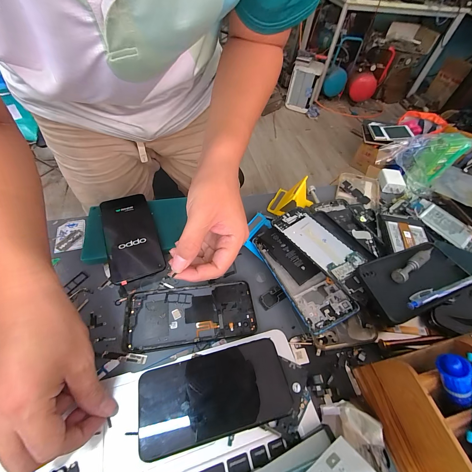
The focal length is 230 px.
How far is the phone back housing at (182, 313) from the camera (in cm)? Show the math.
Endpoints: (123, 324), (254, 308)
True span ≈ 17.5 cm
Apparent span = √((254 − 123)² + (324 − 308)²) = 132 px
Depth = focal length × true span ÷ apparent span = 230 × 17.5 ÷ 132 = 30.5 cm
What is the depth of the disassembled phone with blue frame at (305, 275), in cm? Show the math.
Endpoints: (270, 227), (334, 326)
True span ≈ 17.0 cm
Apparent span = √((334 − 270)² + (326 − 227)²) = 118 px
Depth = focal length × true span ÷ apparent span = 230 × 17.0 ÷ 118 = 33.1 cm
